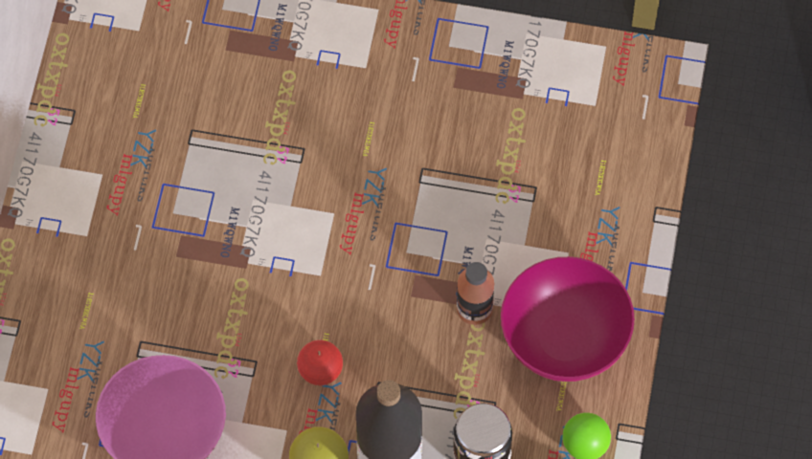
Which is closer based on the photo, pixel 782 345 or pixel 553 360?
pixel 553 360

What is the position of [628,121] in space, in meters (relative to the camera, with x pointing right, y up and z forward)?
(0.325, 0.157, 4.689)

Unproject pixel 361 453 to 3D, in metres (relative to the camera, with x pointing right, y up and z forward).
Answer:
(-0.060, -0.301, 4.311)

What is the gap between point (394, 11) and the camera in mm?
4768

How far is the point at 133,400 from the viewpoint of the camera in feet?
14.710

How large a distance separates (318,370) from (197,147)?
0.418 metres

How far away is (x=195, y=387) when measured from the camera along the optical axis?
447.7 centimetres

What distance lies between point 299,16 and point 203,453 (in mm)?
718

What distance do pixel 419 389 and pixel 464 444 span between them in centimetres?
16.5

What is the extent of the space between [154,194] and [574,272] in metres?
0.619

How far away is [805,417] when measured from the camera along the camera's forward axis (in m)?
5.467

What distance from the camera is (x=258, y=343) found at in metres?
4.539

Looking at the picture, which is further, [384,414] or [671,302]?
[671,302]

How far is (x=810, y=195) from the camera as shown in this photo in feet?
18.524

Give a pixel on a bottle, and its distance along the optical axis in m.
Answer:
(475, 294), 4.465 m

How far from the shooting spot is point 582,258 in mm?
4515

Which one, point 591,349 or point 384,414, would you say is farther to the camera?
point 591,349

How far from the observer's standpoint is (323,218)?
15.165 feet
